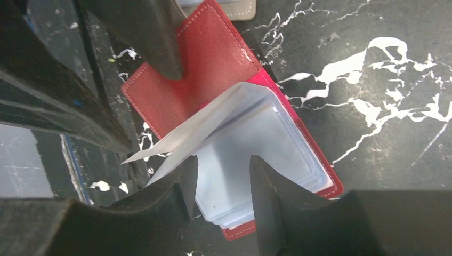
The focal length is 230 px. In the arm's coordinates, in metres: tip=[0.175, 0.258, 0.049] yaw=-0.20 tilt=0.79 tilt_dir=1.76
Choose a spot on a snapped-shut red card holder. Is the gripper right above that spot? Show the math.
Snapped-shut red card holder: at (220, 62)
Spot straight below the gripper: (233, 152)
Error right in the image ~ -0.009 m
Error up in the image ~ 0.064 m
Image right, in the arm's axes = (cos(yaw), sin(yaw)) = (cos(-0.20), sin(-0.20)) = (0.980, -0.199)
Image up, in the arm's axes = (-sin(yaw), cos(yaw)) = (0.199, 0.980)
Move = error right * image right + error up * image up = -0.009 * (0.980, -0.199) + 0.064 * (0.199, 0.980) = (0.004, 0.065) m
Target = tip + move = (0.175, 0.258) + (0.004, 0.065) = (0.179, 0.323) m
Distance to move = sqrt(0.004**2 + 0.065**2) = 0.065 m
Lined up (within 0.02 m)? 0.065 >= 0.02, so no
